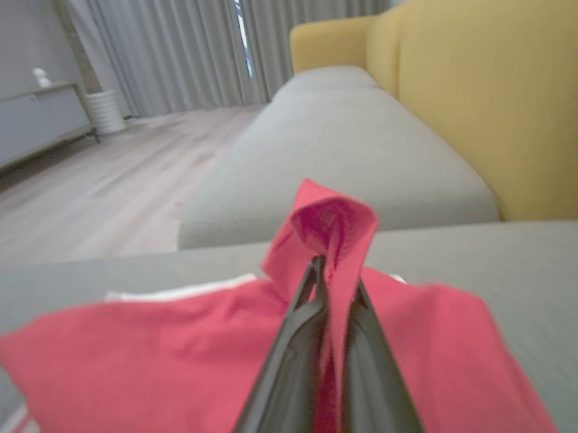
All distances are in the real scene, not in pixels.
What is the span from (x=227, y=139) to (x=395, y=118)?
1.681m

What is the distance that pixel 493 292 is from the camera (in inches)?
8.51

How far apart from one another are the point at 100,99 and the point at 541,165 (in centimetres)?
336.0

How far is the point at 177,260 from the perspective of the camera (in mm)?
344

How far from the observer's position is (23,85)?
8.272 feet

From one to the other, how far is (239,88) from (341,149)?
319.4cm

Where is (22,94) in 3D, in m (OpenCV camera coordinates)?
(-1.726, -0.790, 2.135)

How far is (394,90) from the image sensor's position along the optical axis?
4.546ft

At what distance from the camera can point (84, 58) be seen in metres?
2.909

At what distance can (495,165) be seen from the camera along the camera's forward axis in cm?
49.2

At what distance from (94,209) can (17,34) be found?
2.038 metres

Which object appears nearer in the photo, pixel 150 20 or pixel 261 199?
pixel 261 199

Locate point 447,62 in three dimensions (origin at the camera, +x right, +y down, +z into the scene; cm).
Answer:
(39.5, -38.8, 71.9)

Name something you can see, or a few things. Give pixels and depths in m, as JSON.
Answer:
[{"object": "garment", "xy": [183, 354], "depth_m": 0.174}]

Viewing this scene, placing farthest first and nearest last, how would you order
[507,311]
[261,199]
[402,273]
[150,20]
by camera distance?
[150,20] → [261,199] → [402,273] → [507,311]

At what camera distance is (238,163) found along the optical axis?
0.641 metres

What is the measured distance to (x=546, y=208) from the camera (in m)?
0.395

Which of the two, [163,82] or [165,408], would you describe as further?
[163,82]
